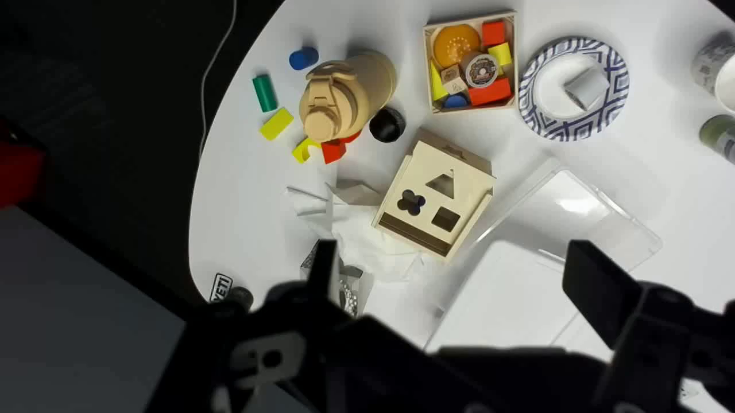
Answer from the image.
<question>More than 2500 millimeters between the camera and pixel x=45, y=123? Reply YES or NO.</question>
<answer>NO.</answer>
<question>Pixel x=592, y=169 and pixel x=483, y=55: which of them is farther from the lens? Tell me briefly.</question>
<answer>Pixel x=592, y=169 is the more distant one.</answer>
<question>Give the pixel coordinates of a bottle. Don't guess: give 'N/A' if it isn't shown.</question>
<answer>x=368, y=81</answer>
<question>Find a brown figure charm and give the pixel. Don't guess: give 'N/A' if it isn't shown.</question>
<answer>N/A</answer>
